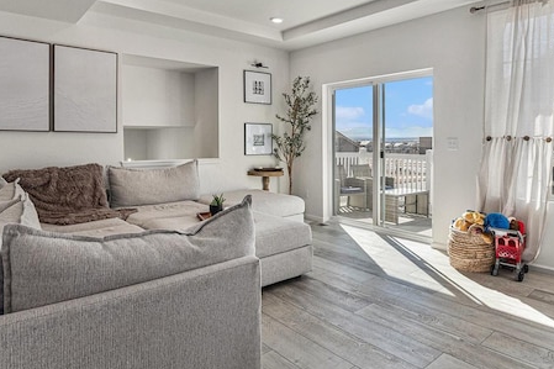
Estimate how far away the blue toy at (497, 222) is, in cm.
340.6
